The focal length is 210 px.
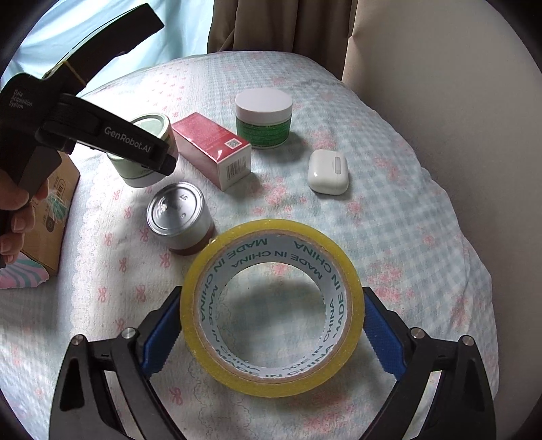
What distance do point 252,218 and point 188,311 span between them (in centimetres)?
11.6

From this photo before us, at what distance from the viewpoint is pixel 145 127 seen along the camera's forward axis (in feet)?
0.473

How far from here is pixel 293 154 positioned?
0.767ft

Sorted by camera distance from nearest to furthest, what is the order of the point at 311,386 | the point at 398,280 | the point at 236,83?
the point at 311,386
the point at 398,280
the point at 236,83

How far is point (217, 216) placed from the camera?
0.193m

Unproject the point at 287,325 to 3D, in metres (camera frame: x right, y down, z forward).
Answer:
(0.012, 0.071, 0.146)

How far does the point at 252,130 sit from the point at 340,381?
0.849ft

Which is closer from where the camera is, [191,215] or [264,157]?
[191,215]

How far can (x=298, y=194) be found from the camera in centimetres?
20.7

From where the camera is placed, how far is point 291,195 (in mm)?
206

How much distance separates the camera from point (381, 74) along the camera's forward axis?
1.388 ft

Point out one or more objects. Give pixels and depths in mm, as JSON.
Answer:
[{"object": "yellow tape roll", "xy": [272, 306], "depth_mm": 153}, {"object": "bow-print cloth", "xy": [406, 237], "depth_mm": 188}]

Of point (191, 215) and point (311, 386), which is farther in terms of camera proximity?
point (191, 215)

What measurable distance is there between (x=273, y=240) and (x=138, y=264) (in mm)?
137

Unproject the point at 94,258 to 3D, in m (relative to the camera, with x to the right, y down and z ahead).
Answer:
(-0.188, 0.028, 0.159)

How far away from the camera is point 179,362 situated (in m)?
0.125

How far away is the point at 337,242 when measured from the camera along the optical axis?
0.181 meters

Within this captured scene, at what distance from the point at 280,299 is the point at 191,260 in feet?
0.275
